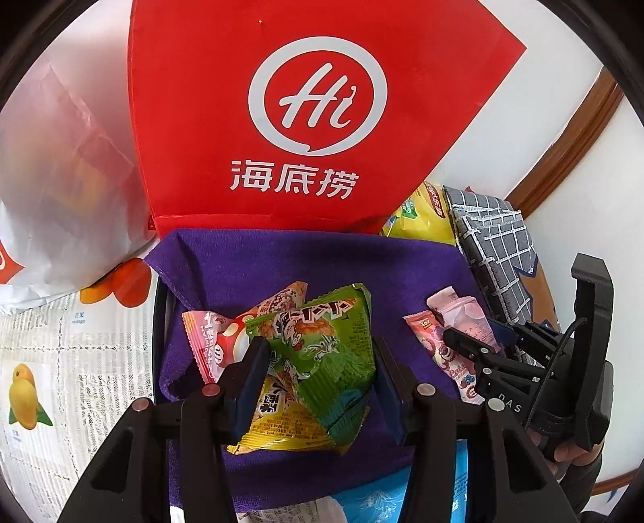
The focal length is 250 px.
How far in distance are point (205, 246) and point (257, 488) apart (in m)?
0.19

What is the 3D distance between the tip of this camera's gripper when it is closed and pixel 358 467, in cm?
10.5

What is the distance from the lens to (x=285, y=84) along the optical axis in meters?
0.10

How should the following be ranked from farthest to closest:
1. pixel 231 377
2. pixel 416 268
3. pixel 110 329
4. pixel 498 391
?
pixel 416 268
pixel 110 329
pixel 498 391
pixel 231 377

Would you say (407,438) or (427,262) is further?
(427,262)

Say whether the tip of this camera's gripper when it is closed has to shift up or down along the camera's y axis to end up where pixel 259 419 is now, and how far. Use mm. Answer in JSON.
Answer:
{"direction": "down", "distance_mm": 50}

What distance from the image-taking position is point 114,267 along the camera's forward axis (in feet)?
0.57

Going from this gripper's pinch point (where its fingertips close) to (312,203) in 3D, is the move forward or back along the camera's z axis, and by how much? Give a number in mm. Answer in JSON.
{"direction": "forward", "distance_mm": 63}

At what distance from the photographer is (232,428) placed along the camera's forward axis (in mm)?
61

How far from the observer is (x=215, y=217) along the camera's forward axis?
0.18 metres

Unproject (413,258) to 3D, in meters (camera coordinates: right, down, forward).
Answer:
(0.110, -0.023, 0.269)

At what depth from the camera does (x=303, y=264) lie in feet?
0.76

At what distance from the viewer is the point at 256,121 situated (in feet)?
0.40

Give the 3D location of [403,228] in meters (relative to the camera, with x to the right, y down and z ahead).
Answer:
(0.097, -0.058, 0.267)

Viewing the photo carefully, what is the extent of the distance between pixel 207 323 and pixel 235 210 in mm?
89

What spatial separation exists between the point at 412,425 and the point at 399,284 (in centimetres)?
20.9

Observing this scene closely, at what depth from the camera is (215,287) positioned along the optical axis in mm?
197

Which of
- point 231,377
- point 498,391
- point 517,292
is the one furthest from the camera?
point 517,292

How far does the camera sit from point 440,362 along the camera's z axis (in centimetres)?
21.1

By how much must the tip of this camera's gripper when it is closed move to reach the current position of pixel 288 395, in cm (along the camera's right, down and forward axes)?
(-1.6, 3.2, 0.1)

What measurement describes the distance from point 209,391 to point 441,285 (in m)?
0.28

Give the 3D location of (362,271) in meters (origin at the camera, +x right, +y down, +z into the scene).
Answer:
(0.046, -0.008, 0.251)

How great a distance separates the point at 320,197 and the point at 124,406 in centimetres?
22.9

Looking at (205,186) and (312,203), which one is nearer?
(205,186)

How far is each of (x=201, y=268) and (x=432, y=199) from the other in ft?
0.99

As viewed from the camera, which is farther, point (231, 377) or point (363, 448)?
point (363, 448)

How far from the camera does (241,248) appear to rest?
0.20 metres
